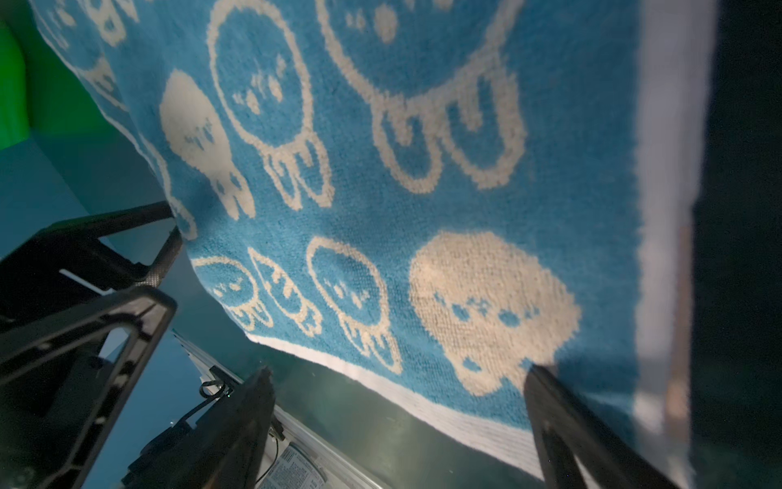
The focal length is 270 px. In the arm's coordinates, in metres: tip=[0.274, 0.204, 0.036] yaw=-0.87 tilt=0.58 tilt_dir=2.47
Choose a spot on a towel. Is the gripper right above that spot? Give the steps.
Towel: pixel (381, 212)
Going straight down, the gripper lands at: (420, 336)
Offset right in the picture ≈ -0.018 m
Offset up in the picture ≈ 0.048 m
Picture right, in the arm's axes = (cos(yaw), sin(yaw)) = (cos(-0.87), sin(-0.87)) = (0.645, -0.764)
Picture up, in the arm's axes = (-sin(yaw), cos(yaw)) = (0.764, 0.645)
Move = offset right × picture right + offset up × picture up = -0.018 × (0.645, -0.764) + 0.048 × (0.764, 0.645) = (0.025, 0.045) m
Target = tip + move = (0.274, 0.204) + (0.025, 0.045) = (0.299, 0.249) m
Length of the move = √(0.025² + 0.045²) = 0.051 m
Lined up (within 0.02 m)? 0.051 ≥ 0.02, so no
